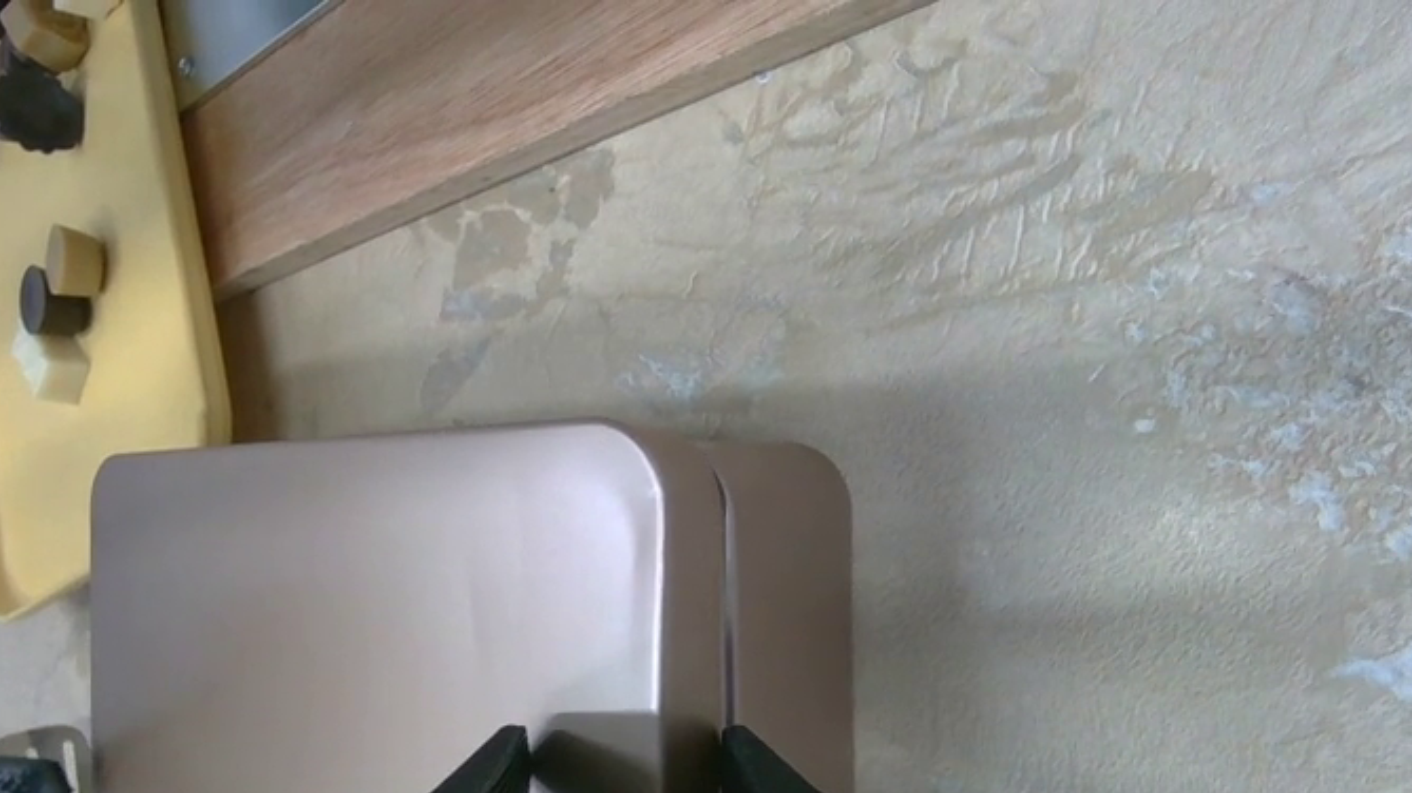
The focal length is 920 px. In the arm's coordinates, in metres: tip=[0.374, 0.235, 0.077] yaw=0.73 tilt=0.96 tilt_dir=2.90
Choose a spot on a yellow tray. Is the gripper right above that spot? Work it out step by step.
Yellow tray: pixel (106, 188)
Spot straight below the gripper: (626, 743)
Offset right in the image ~ -0.280 m
Offset up in the image ~ 0.163 m
Image right, in the arm's axes = (cos(yaw), sin(yaw)) = (cos(0.73), sin(0.73)) = (0.745, 0.667)
Image up, in the arm's axes = (-sin(yaw), cos(yaw)) = (-0.667, 0.745)
Move = offset right * image right + offset up * image up = -0.280 * (0.745, 0.667) + 0.163 * (-0.667, 0.745) = (-0.317, -0.065) m
Goal = tip + move = (0.374, 0.235) + (-0.317, -0.065) = (0.057, 0.170) m
Distance to move = sqrt((-0.317)**2 + (-0.065)**2) = 0.324 m
Lined up (within 0.02 m)? 0.324 >= 0.02, so no
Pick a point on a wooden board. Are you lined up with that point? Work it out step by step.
Wooden board: pixel (416, 100)
Spot straight below the gripper: (626, 743)
Offset right in the image ~ -0.107 m
Offset up in the image ~ 0.150 m
Image right, in the arm's axes = (cos(yaw), sin(yaw)) = (cos(0.73), sin(0.73)) = (0.745, 0.667)
Image up, in the arm's axes = (-sin(yaw), cos(yaw)) = (-0.667, 0.745)
Move = offset right * image right + offset up * image up = -0.107 * (0.745, 0.667) + 0.150 * (-0.667, 0.745) = (-0.180, 0.040) m
Goal = tip + move = (0.374, 0.235) + (-0.180, 0.040) = (0.194, 0.275) m
Distance to move = sqrt((-0.180)**2 + 0.040**2) = 0.184 m
Lined up (within 0.02 m)? 0.184 >= 0.02, so no
